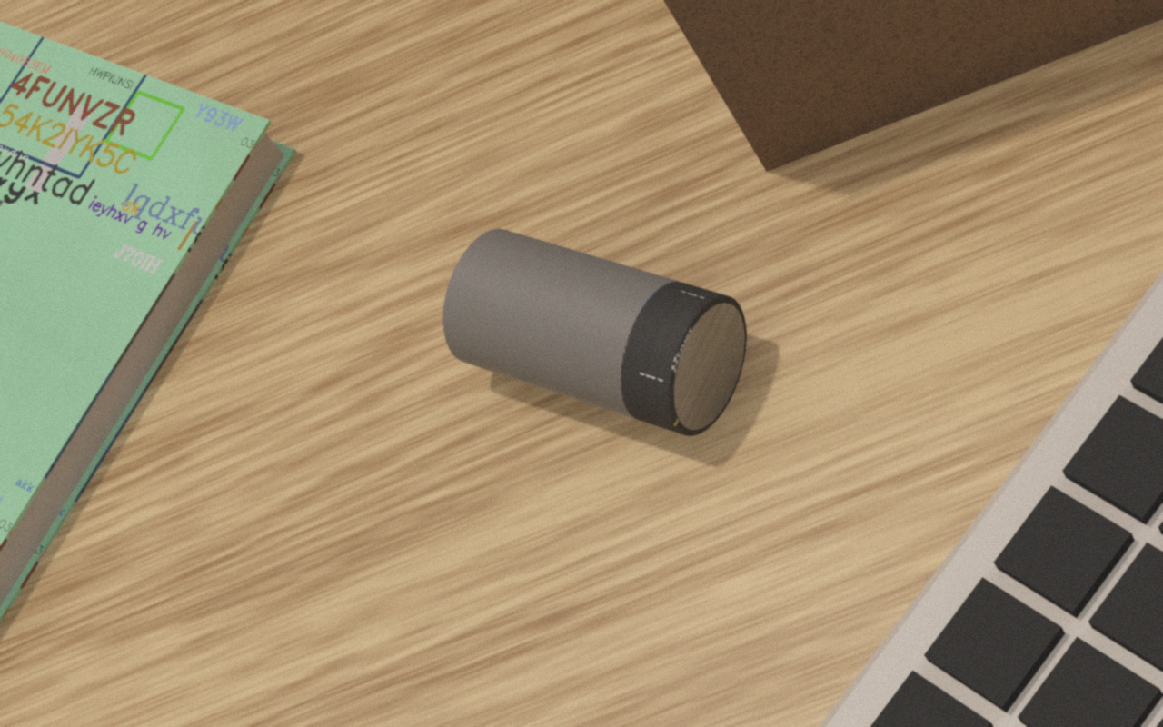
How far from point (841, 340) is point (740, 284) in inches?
0.95

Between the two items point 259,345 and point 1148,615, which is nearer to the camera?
point 1148,615

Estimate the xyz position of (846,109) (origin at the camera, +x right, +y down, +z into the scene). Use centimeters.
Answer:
(4.9, -4.7, 49.1)

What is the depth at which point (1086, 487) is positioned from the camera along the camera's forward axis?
433 mm

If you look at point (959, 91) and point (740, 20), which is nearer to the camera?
point (740, 20)

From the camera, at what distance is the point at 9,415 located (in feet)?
1.729

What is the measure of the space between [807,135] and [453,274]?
7.1 cm

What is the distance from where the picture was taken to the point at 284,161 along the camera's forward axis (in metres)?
0.546

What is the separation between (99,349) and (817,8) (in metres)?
0.161

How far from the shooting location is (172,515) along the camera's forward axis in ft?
1.697

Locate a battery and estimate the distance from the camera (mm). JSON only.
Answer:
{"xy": [595, 331], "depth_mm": 470}

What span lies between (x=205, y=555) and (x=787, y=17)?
15.2 centimetres

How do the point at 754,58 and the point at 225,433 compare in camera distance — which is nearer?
the point at 754,58

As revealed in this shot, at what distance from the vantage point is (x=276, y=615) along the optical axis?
49.8cm

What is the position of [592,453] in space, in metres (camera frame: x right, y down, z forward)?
(0.002, 0.016, 0.489)

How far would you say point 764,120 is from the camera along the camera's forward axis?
0.489 m

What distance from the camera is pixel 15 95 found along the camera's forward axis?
0.566m

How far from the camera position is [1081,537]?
0.428 m
